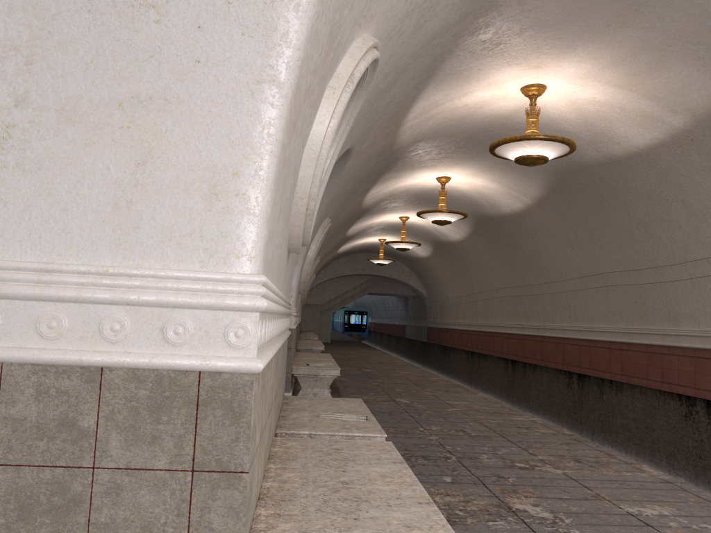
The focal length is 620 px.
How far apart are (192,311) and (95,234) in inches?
13.0

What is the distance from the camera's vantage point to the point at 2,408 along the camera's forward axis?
5.15 ft

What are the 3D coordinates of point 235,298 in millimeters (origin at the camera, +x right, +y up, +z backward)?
(-318, -83, -1625)

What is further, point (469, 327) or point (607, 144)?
point (469, 327)

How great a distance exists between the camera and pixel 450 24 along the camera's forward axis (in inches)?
190

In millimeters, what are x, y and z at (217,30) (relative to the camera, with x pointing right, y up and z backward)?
(-369, 633, -1648)

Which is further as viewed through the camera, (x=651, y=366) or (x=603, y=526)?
(x=651, y=366)

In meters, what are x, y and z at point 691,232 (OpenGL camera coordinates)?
(4.53, 0.45, -8.29)

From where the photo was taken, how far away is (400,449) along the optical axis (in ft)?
17.9

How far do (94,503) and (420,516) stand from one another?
0.98 meters

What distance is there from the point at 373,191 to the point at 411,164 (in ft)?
4.40

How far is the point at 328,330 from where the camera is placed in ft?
93.6

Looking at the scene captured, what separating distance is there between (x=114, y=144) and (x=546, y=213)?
11.0m

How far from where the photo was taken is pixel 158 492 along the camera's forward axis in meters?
1.59

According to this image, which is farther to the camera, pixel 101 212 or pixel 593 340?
pixel 593 340

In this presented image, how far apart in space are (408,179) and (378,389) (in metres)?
4.22

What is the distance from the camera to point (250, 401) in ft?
5.33

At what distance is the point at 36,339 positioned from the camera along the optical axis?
62.6 inches

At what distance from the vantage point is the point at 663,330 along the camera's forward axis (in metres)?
9.34

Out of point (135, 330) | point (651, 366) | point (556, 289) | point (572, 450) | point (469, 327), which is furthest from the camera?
point (469, 327)

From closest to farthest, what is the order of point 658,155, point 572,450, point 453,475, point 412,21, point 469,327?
point 412,21 → point 453,475 → point 572,450 → point 658,155 → point 469,327

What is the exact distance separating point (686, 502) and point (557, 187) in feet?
23.3

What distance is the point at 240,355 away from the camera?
1630mm
